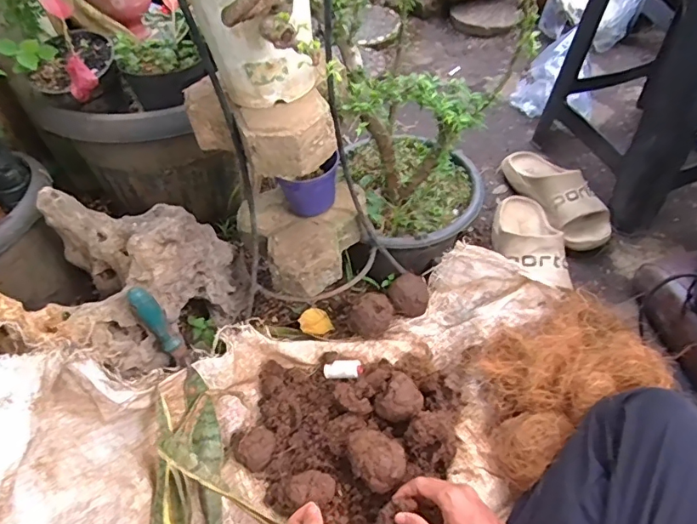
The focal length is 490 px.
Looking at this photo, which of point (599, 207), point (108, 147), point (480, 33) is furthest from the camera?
point (480, 33)

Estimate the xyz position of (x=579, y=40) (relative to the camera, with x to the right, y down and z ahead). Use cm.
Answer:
(48.6, -46.6, 103.8)

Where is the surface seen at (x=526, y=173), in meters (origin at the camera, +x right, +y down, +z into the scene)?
(0.364, -0.180, 1.008)

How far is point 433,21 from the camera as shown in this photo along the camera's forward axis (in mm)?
1603

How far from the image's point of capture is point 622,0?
140.2cm

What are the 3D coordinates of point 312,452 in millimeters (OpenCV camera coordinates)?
(-47, 250, 646)

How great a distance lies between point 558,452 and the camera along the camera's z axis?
0.581 metres

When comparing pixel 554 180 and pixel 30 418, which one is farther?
pixel 554 180

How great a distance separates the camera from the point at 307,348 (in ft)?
2.452

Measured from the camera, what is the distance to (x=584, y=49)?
3.453ft

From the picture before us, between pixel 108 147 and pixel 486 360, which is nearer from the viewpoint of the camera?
pixel 486 360

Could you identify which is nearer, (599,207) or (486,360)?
(486,360)

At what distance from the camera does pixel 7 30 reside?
2.508ft

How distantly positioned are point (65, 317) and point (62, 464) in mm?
156

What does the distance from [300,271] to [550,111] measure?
741mm

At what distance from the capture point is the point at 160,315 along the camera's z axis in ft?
1.969

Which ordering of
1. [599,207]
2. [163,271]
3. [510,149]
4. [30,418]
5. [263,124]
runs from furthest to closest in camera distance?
[510,149]
[599,207]
[163,271]
[263,124]
[30,418]

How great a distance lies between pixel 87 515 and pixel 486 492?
0.443 m

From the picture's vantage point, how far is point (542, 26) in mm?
1484

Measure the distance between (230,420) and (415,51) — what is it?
1246mm

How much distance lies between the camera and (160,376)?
60.7cm

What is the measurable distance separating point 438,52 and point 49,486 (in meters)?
1.410

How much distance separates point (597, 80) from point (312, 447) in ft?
3.206
